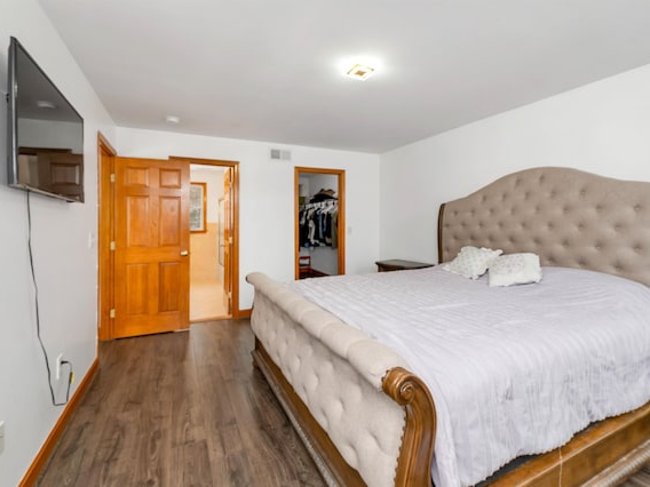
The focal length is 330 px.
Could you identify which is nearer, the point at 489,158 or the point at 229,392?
the point at 229,392

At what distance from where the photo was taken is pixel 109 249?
11.6 ft

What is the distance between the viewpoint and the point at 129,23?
1.87 metres

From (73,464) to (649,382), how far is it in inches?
117

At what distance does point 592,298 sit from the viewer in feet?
6.35

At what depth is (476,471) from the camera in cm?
112

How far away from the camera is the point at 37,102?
149 cm

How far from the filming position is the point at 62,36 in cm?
200

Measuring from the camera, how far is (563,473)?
1.34m

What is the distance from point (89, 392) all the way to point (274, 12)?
2.78 meters

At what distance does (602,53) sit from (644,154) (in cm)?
76

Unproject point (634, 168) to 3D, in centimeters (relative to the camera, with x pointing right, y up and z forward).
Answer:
(219, 53, 232)

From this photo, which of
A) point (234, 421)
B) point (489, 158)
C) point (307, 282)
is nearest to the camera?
point (234, 421)

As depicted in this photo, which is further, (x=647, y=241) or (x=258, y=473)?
(x=647, y=241)

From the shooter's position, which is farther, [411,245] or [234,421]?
[411,245]

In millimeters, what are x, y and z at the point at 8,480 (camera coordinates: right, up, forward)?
(-1285, -966, 1386)

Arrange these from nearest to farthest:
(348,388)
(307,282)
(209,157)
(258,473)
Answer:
(348,388), (258,473), (307,282), (209,157)

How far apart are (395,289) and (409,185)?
247 centimetres

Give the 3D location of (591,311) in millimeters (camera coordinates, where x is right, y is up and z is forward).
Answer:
(1407, -360, 1736)

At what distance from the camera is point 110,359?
10.0ft

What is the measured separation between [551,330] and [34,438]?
2468 millimetres

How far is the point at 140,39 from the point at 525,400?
8.95 feet

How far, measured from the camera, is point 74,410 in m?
2.19
